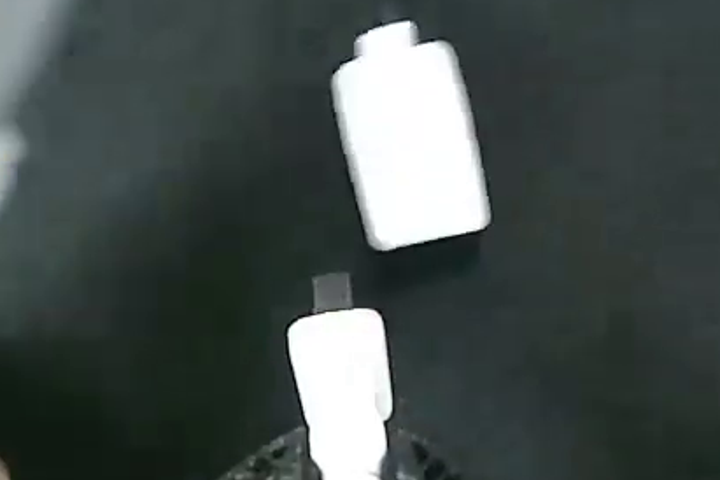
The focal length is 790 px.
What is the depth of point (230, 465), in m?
0.24
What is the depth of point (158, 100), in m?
0.23
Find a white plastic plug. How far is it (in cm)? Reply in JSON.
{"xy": [400, 97], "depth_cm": 21.1}
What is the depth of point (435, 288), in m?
0.23
